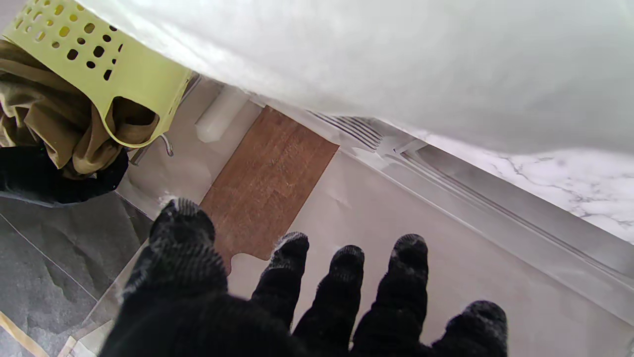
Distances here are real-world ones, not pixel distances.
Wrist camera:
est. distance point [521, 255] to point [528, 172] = 19.2 centimeters
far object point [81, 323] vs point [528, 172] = point [81, 323]
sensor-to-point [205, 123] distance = 50.2 centimeters
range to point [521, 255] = 43.6 centimeters
